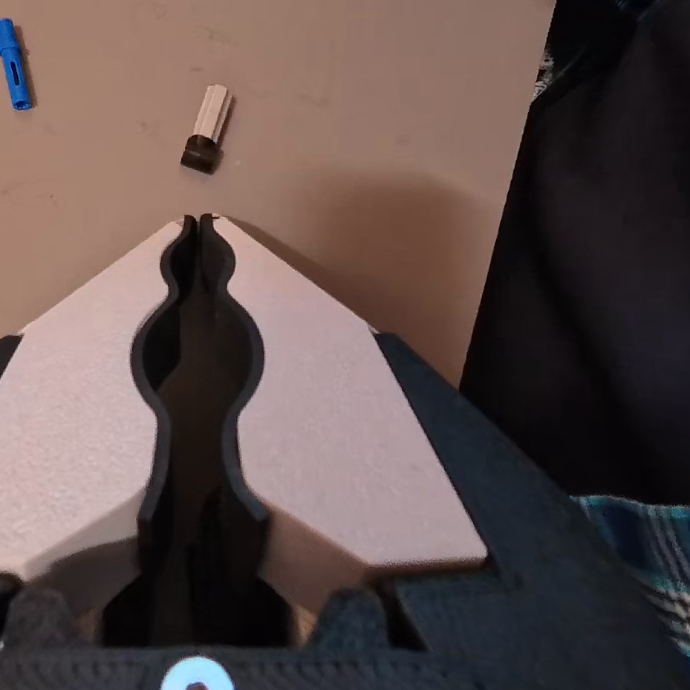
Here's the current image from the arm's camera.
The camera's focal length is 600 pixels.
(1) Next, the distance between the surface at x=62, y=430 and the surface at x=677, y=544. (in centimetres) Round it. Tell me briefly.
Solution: Straight-line distance, the surface at x=62, y=430 to the surface at x=677, y=544: 13 centimetres.
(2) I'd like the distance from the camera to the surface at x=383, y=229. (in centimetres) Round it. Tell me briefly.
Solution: The distance from the camera to the surface at x=383, y=229 is 17 centimetres.
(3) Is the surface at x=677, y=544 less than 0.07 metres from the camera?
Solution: No
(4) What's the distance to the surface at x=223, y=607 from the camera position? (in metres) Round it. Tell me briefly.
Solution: The surface at x=223, y=607 sits 0.14 metres from the camera.
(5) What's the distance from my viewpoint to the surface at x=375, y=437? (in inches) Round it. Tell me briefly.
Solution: The camera sees the surface at x=375, y=437 at a depth of 3 inches.
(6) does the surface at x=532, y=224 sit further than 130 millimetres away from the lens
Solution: Yes
